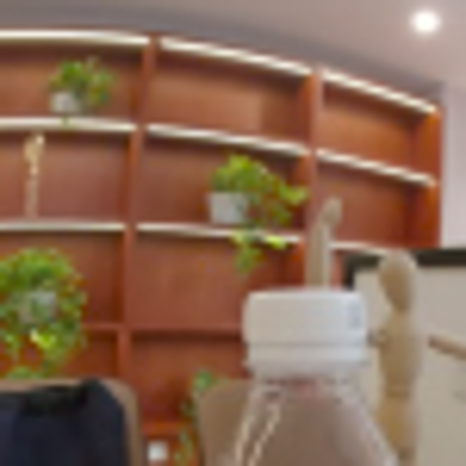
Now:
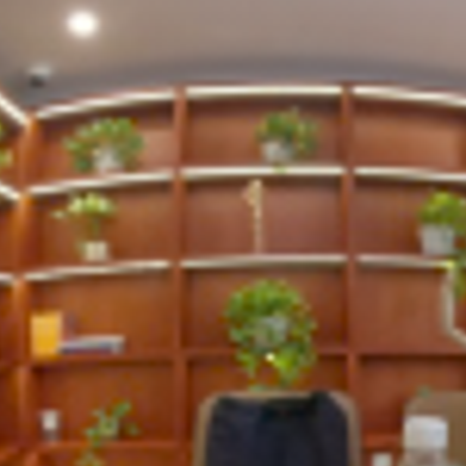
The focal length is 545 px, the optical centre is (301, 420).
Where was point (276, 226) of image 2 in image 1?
[52, 186]
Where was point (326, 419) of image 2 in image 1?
[100, 415]
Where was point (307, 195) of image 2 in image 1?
[91, 153]
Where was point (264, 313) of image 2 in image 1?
[30, 285]
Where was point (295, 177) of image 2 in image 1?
[81, 132]
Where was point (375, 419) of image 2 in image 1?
[150, 405]
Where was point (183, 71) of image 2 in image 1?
out of view
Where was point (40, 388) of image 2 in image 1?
out of view
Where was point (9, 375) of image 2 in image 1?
out of view
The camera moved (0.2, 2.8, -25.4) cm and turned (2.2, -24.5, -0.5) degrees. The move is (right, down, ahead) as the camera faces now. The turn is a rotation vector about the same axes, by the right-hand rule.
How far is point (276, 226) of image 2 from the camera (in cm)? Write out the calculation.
In image 1: (52, 186)
Lens distortion: too large to triangulate
Depth by eye ≈ 248.6 cm
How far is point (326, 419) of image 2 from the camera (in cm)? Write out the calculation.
In image 1: (100, 415)
Lens distortion: too large to triangulate
Depth by eye ≈ 117.1 cm
